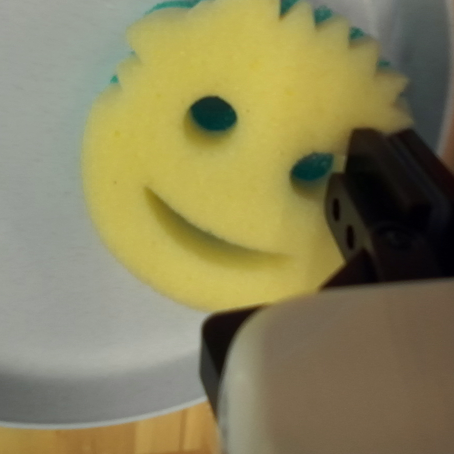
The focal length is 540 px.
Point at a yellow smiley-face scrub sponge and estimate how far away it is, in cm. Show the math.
Pixel: (168, 141)
Opposite edges: (162, 294), (306, 2)
Span in pixels = √((306 - 162)² + (294 - 2)²) = 326 px
Actual span ≈ 9.6 cm
Distance from the camera = focal length × actual span / span in pixels = 540 × 9.6 / 326 = 15.9 cm
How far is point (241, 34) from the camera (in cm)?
14.5
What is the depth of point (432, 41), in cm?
18.2
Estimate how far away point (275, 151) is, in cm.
15.5
